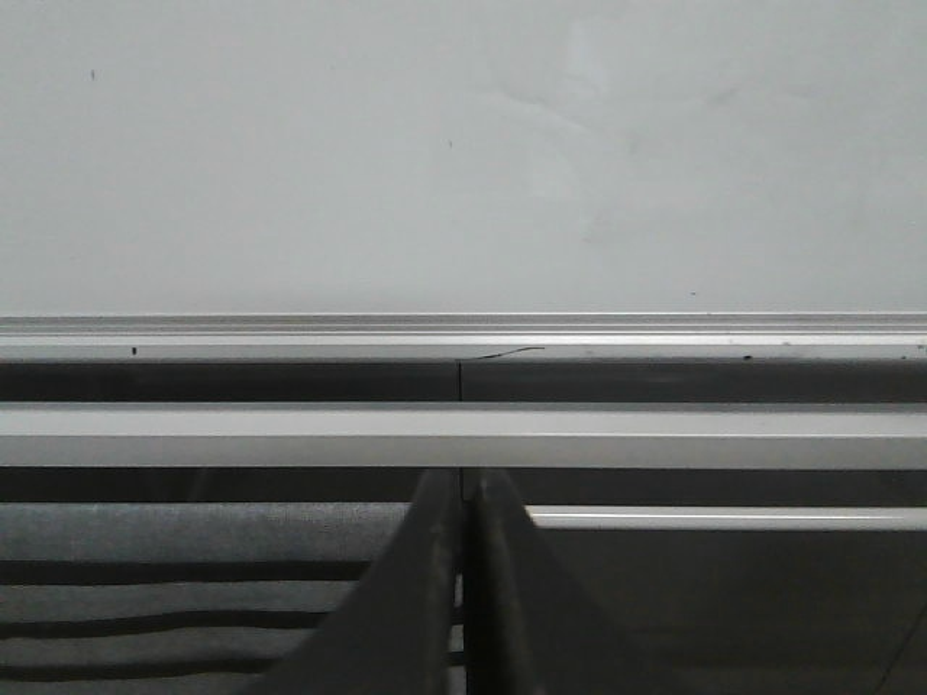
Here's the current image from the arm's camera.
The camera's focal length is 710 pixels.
Operator: What planar nudge makes the fingers point straight at the whiteboard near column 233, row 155?
Robot: Left by 71 mm / up by 40 mm.
Operator: Along the gripper's pointing direction, would the whiteboard lie beyond a 260 mm advance? Return a boolean.
Robot: False
